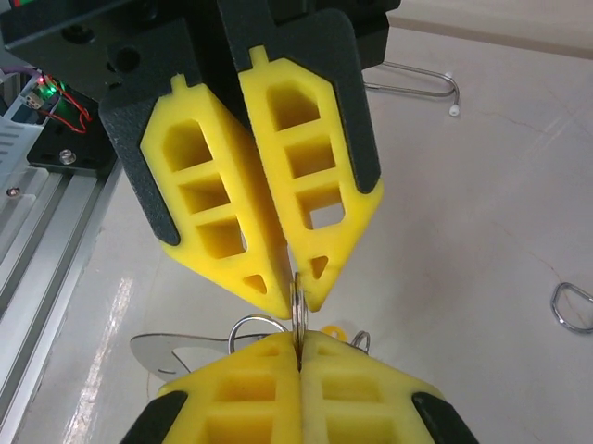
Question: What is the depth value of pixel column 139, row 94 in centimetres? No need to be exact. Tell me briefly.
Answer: Maybe 8cm.

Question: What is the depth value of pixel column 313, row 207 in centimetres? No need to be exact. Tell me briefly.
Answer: Maybe 9cm.

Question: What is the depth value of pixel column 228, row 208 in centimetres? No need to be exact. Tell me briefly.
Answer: Maybe 9cm.

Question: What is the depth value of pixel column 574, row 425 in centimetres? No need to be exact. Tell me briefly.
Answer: Maybe 26cm.

